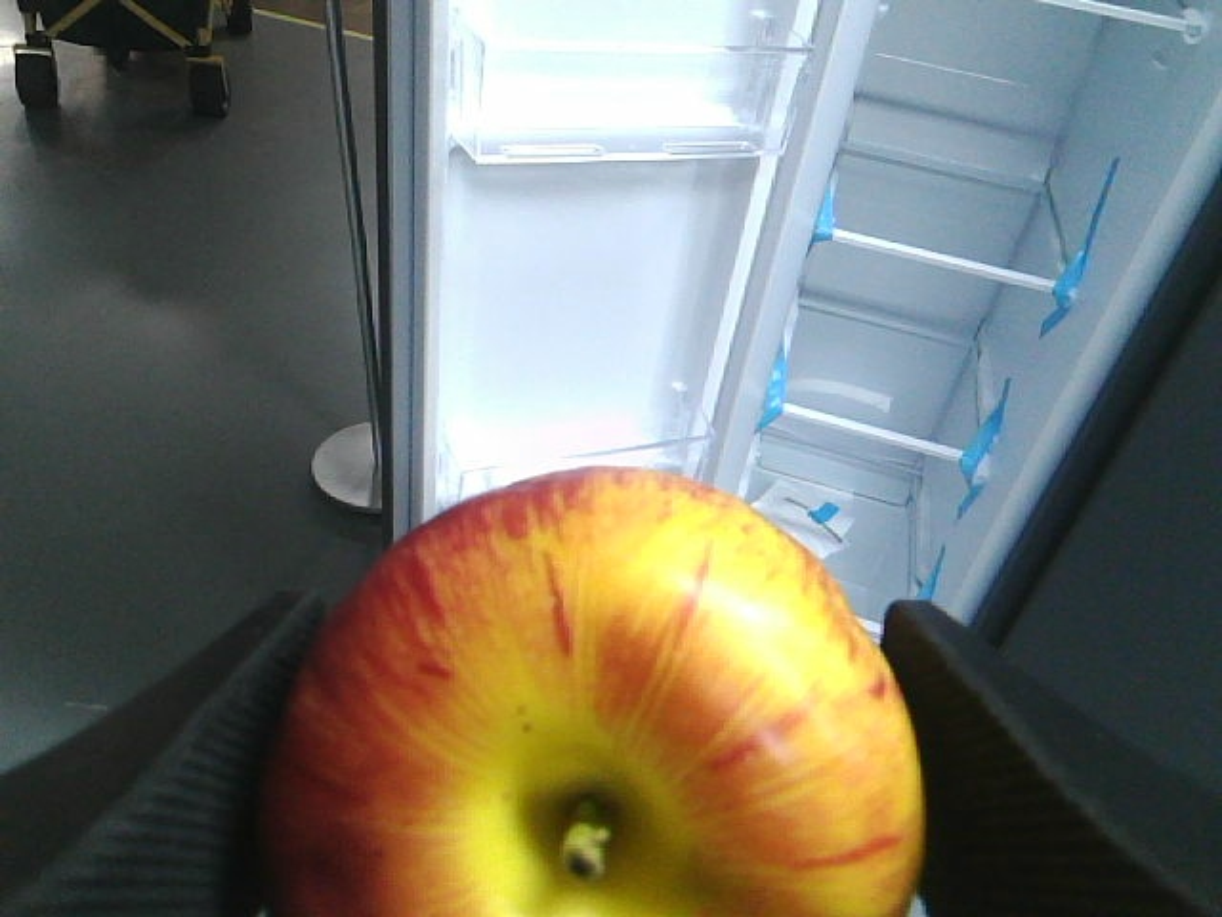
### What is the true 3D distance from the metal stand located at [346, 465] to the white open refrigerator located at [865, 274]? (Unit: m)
1.114 m

